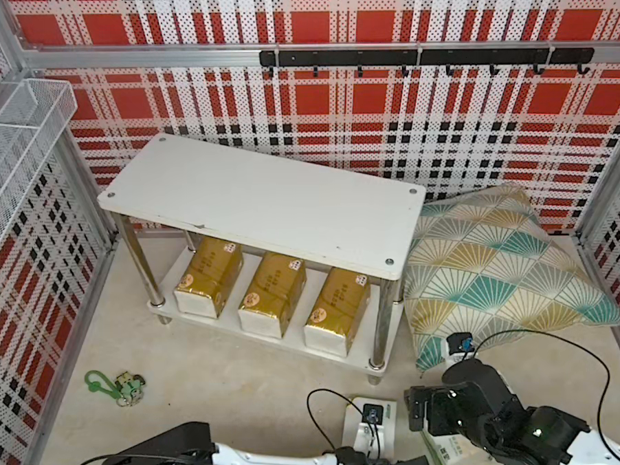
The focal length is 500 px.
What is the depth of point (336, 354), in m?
0.939
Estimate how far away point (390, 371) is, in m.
0.956
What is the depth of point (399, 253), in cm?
72.8
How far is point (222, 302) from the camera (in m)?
0.992
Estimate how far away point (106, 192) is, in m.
0.817
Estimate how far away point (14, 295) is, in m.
0.918
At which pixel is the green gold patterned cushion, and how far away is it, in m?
(484, 263), 0.953 m
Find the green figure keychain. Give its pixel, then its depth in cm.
(127, 389), 95.4 cm
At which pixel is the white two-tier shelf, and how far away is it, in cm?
(307, 259), 74.1 cm
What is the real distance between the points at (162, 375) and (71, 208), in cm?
44.9
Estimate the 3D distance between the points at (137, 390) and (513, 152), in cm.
93.5
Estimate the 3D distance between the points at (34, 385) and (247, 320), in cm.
43.8
